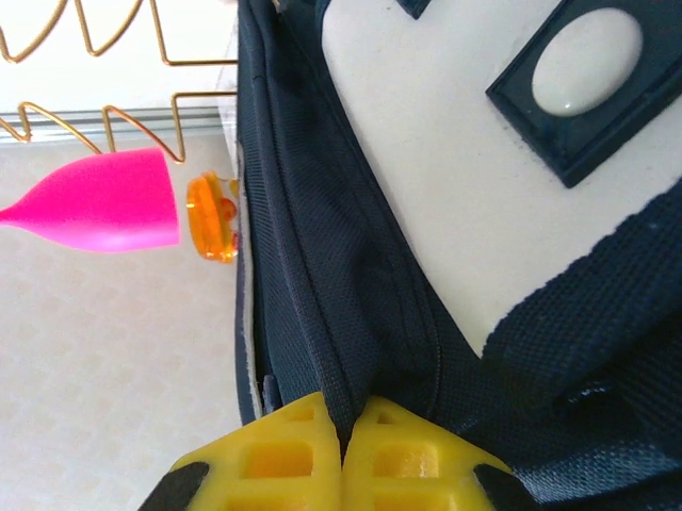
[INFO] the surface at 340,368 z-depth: 0.08 m
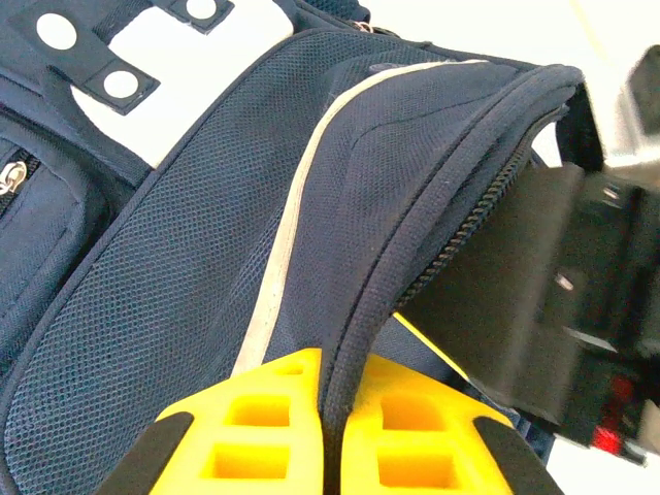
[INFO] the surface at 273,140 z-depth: 0.18 m
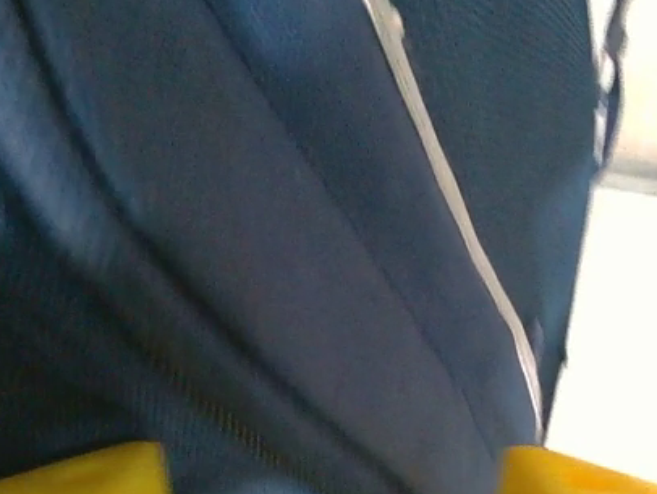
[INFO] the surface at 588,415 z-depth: 0.67 m
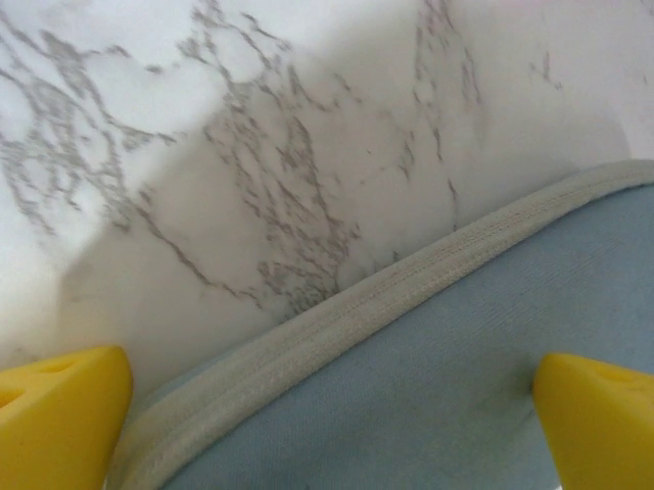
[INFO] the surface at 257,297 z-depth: 0.10 m
